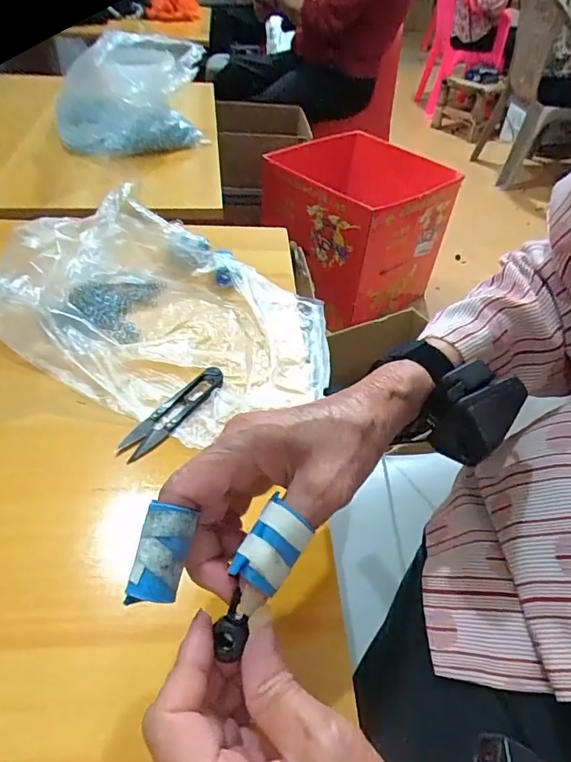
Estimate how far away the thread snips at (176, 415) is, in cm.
36.2
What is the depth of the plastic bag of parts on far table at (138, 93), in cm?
72.0
